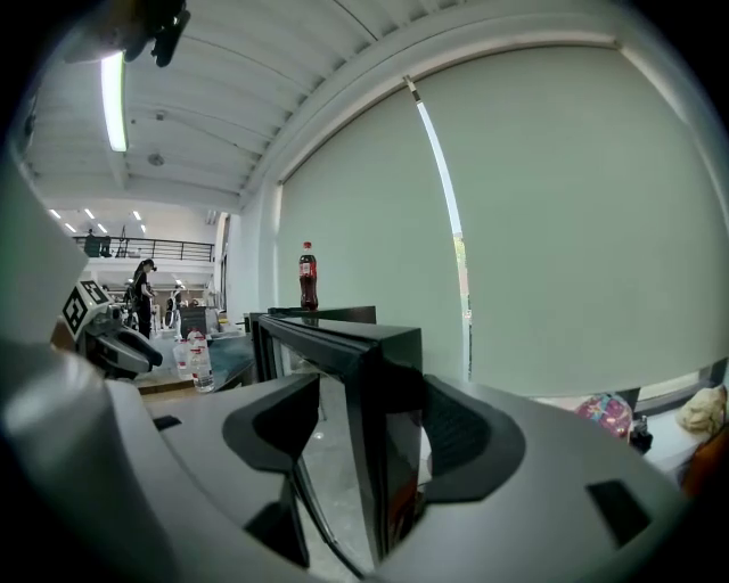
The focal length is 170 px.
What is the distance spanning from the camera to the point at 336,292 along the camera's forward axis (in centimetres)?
115.6

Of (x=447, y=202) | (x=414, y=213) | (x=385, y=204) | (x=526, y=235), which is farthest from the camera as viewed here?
(x=385, y=204)

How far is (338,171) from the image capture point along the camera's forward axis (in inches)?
44.96

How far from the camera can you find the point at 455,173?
0.666 metres

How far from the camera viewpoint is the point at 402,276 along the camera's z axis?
85.9 centimetres

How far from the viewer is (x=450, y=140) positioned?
25.79 inches

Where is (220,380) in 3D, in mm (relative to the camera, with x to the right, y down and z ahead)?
(-1363, 813, 1167)

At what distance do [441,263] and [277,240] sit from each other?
5.772ft

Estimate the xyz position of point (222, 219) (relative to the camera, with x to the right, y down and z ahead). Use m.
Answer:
(-5.289, -2.614, 4.786)

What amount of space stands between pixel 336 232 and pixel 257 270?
1.049 meters

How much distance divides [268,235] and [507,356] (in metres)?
2.205

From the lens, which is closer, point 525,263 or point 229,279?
point 525,263

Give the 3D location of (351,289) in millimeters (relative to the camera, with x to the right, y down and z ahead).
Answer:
(-116, -13, 1071)

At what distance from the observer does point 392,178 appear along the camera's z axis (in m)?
0.875

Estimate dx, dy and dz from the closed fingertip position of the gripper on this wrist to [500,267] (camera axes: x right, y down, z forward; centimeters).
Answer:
(52.5, -15.2, 47.6)

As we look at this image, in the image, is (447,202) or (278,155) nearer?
(447,202)

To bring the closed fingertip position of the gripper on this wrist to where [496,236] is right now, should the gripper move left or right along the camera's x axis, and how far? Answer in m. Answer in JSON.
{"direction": "right", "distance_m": 0.517}

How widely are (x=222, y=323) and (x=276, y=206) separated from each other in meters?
2.499

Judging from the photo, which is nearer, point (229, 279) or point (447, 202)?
point (447, 202)

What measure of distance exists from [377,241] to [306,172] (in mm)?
1196

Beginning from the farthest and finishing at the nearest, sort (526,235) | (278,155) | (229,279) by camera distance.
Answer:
(229,279) > (278,155) > (526,235)

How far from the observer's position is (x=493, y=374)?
594 mm

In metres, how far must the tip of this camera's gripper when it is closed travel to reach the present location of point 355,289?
0.949

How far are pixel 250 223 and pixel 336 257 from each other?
1669 millimetres

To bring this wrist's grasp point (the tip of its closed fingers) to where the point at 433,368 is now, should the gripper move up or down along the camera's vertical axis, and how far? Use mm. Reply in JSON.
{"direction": "down", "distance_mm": 318}

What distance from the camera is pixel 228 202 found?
2.070 meters

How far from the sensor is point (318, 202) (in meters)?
1.289
